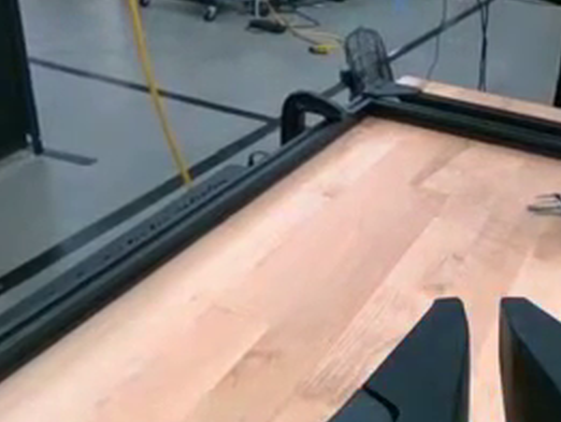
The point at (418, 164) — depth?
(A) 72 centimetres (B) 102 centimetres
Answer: A
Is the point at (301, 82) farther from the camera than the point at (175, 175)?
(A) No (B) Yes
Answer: B
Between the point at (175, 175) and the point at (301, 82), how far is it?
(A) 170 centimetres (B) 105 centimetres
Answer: B
